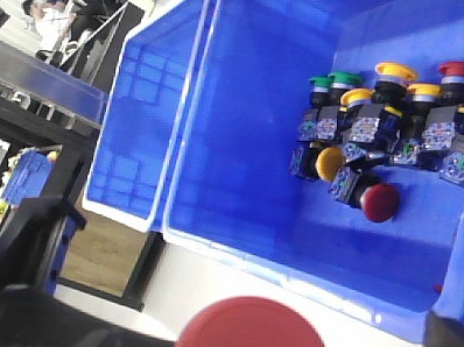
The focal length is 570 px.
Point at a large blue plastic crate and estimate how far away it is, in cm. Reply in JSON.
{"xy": [160, 62], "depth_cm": 99.8}
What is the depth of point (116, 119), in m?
0.982
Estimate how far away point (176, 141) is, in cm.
63.7
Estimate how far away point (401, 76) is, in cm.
50.8
